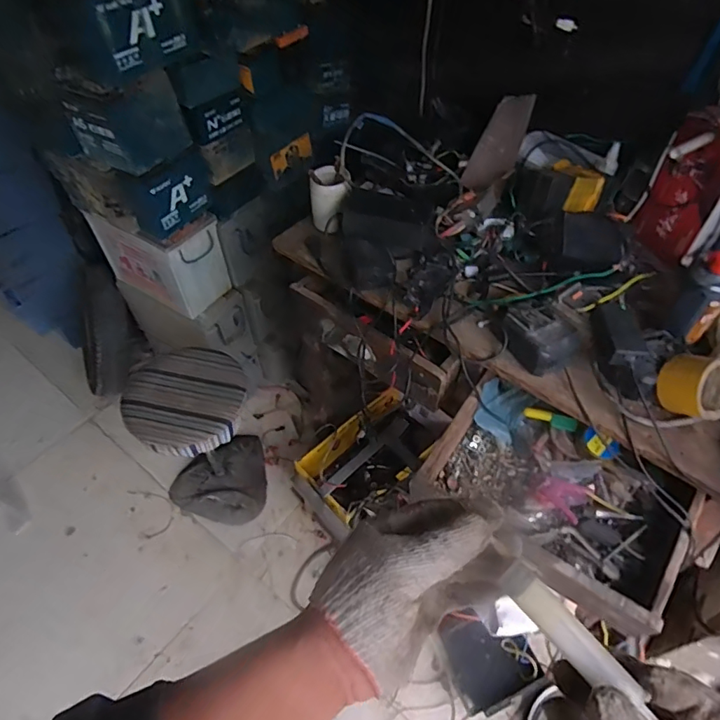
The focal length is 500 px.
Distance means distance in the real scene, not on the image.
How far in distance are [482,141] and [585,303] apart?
453mm

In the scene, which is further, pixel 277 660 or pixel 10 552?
pixel 10 552

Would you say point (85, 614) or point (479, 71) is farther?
point (85, 614)

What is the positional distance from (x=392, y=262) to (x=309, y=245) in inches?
7.80

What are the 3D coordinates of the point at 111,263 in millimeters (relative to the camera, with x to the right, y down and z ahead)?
(-671, -260, 1364)

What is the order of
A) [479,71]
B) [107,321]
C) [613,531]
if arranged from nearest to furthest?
[613,531], [479,71], [107,321]

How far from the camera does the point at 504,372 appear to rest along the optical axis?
2.703ft

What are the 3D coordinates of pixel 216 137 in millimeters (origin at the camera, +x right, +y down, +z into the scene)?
(-322, -500, 1133)

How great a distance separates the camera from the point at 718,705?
26.8 cm

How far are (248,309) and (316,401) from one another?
0.368 meters

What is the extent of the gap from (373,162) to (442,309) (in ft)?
1.513

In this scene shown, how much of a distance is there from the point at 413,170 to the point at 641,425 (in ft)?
2.158

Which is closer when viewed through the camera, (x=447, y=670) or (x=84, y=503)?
(x=447, y=670)

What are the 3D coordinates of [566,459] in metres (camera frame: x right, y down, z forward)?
(0.358, 0.173, 0.876)

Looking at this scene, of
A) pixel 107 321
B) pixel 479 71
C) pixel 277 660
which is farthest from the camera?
pixel 107 321

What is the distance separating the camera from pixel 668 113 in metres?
0.971

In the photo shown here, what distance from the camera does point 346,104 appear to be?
53.92 inches

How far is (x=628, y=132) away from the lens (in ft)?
3.390

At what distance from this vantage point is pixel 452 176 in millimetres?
1027

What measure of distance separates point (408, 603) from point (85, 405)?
1740 millimetres

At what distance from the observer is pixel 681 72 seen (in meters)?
0.941

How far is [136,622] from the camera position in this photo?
1439 mm

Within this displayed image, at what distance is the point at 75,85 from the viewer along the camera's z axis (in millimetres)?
915
